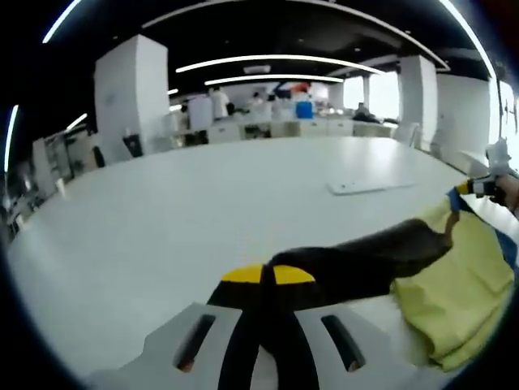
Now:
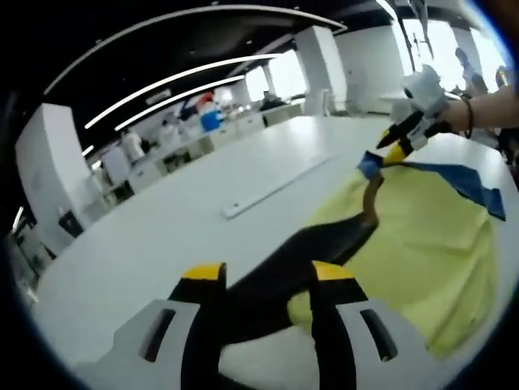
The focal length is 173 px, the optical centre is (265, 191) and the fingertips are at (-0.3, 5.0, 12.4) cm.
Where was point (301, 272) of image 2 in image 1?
[407, 253]
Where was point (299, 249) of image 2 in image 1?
[410, 233]
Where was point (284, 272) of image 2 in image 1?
[393, 247]
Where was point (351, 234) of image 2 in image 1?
[437, 243]
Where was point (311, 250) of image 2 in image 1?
[414, 240]
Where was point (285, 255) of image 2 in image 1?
[398, 234]
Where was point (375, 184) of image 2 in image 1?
[453, 218]
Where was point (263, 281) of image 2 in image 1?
[377, 249]
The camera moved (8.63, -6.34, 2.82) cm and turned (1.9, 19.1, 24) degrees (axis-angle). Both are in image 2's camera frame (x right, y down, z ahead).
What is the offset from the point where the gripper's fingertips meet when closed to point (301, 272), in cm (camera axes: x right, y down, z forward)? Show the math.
In image 1: (407, 253)
Lens distortion: too large to triangulate
Estimated depth ≈ 15.4 cm
Right of the camera ≈ 3.5 cm
Down from the camera ≈ 7.9 cm
From the fingertips = (right, down, depth) - fingertips = (3.5, 7.9, 15.4) - (-0.3, 5.0, 12.4) = (3.8, 2.9, 3.0) cm
Would closing now pinch that exact spot? no
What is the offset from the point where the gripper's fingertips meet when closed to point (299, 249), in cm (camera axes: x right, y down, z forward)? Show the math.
In image 1: (410, 233)
Lens distortion: too large to triangulate
Estimated depth ≈ 17.6 cm
Right of the camera ≈ 3.7 cm
Down from the camera ≈ 6.1 cm
From the fingertips = (right, down, depth) - fingertips = (3.7, 6.1, 17.6) - (-0.3, 5.0, 12.4) = (4.0, 1.1, 5.2) cm
Would closing now pinch that exact spot? no
